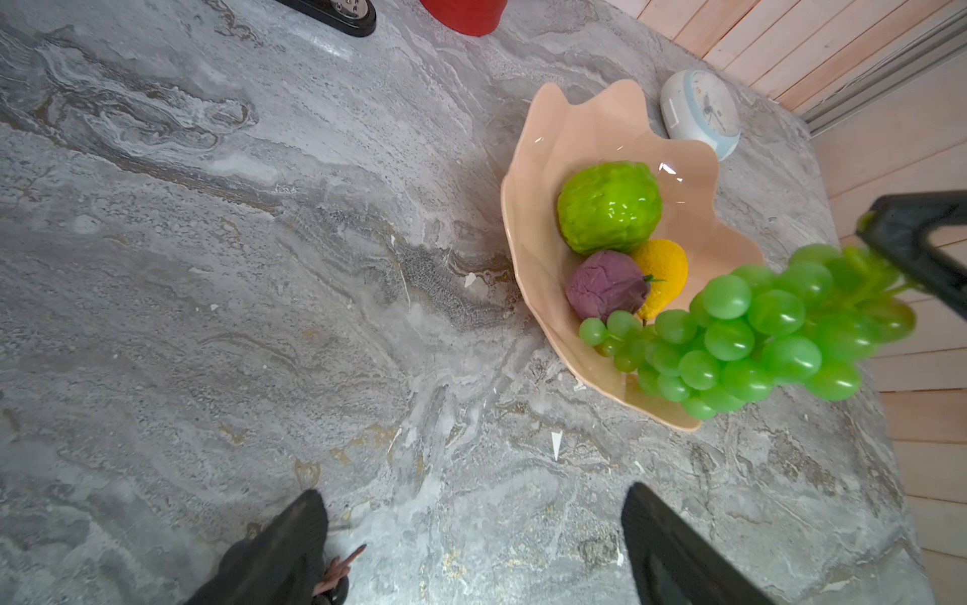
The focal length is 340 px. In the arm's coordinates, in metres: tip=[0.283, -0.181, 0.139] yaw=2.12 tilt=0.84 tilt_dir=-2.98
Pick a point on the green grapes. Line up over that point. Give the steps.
Green grapes: pixel (758, 336)
Going straight down, the gripper lands at: (389, 461)
Error right in the picture ≈ 0.147 m
Error up in the picture ≈ 0.057 m
Picture right, in the arm's axes = (cos(yaw), sin(yaw)) = (cos(2.12), sin(2.12)) = (-0.522, 0.853)
Picture up, in the arm's axes = (-sin(yaw), cos(yaw)) = (-0.853, -0.522)
Move = error right × picture right + error up × picture up = 0.147 × (-0.522, 0.853) + 0.057 × (-0.853, -0.522) = (-0.125, 0.096) m
New position = tip + move = (0.283, -0.181) + (-0.125, 0.096) = (0.158, -0.085) m
Distance to move = √((-0.125)² + 0.096²) = 0.158 m
Lined up before the move (within 0.02 m)? 0.158 ≥ 0.02, so no
